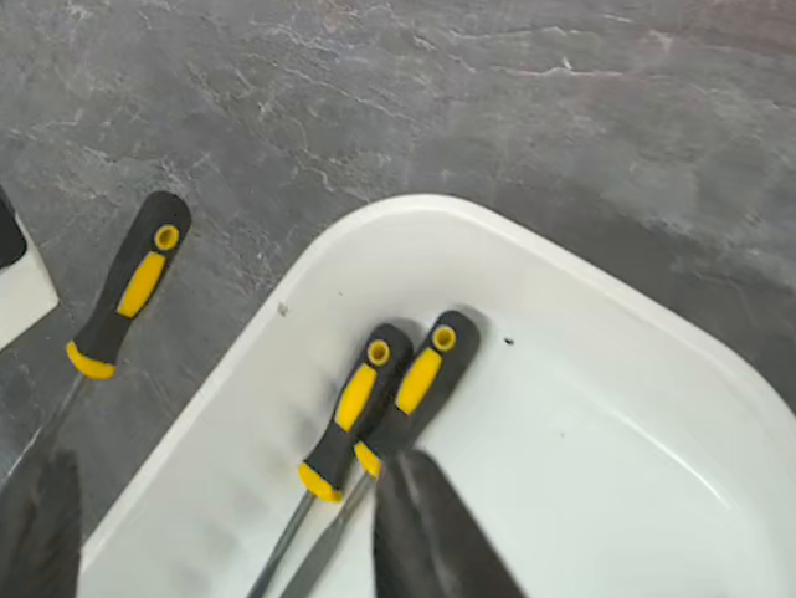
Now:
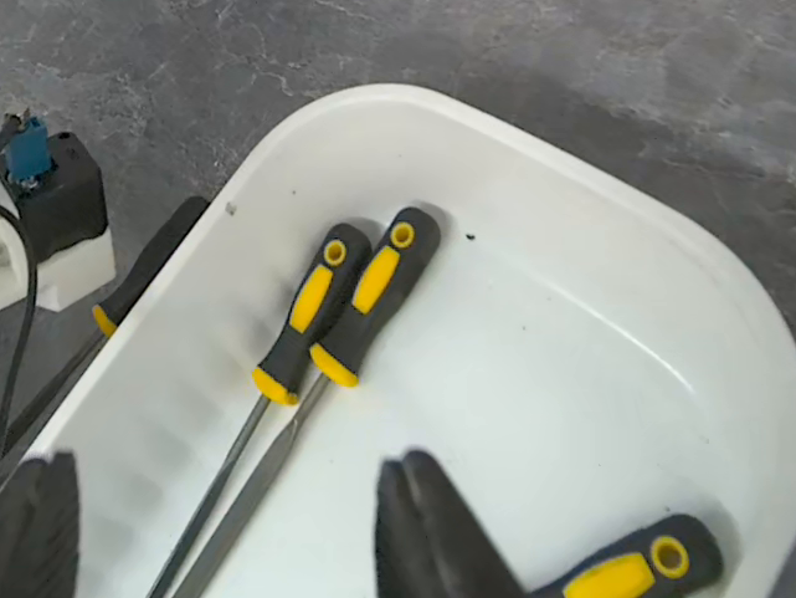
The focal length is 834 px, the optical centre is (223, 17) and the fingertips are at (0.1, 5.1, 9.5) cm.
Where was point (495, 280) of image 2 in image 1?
[533, 385]
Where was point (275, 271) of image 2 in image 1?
[321, 370]
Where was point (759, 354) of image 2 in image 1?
[791, 480]
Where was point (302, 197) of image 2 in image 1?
[348, 298]
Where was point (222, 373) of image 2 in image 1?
[269, 469]
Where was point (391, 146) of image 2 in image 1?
[433, 252]
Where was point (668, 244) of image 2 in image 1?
[703, 366]
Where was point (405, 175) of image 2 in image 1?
[446, 279]
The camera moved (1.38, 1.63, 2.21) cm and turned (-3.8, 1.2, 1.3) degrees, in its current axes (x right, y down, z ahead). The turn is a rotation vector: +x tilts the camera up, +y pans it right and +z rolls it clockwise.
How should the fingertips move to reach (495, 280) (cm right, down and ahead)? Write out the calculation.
Match in image 1: (533, 385)
Lens distortion: small, but non-square pixels can throw off triangulation
Depth ~ 28.0 cm
Right of the camera ~ 9.1 cm
Down from the camera ~ 8.2 cm
Offset = (right, down, depth) - fingertips = (9.1, 8.2, 28.0) - (0.1, 5.1, 9.5) = (9.0, 3.1, 18.5) cm
Between the fingers? no
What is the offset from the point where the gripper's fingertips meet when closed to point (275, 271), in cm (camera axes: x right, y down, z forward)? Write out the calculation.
Match in image 1: (321, 370)
Lens distortion: small
With the camera's turn undone = (321, 370) rotated by (3.8, -1.2, -1.3) degrees = (308, 304)
Parallax in x = 308 - 275 = 33 px
Pixels from centre = 308 - 223 = 85 px
Depth = (focal length * move right - pixels from centre * move ahead) / parallax = (834 * 1.38 - 85 * 2.21) / 33 = (1150.92 - 187.85) / 33 = 963.07 / 33 = 29.2 cm
Right of the camera ~ 1.8 cm
Down from the camera ~ 8.3 cm
Offset = (right, down, depth) - fingertips = (1.8, 8.3, 29.2) - (0.1, 5.1, 9.5) = (1.7, 3.2, 19.7) cm
Between the fingers? no
